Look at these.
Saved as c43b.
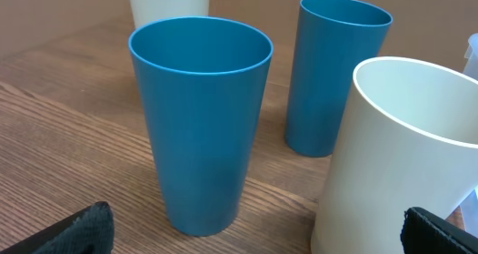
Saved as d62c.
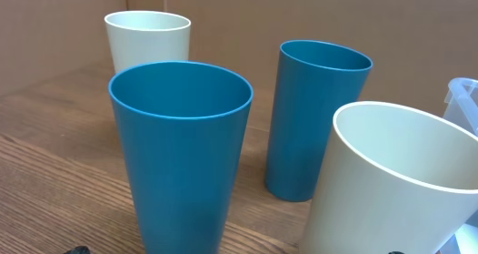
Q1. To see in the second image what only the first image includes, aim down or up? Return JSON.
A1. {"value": "down"}

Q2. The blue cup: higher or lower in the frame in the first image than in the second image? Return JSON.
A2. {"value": "higher"}

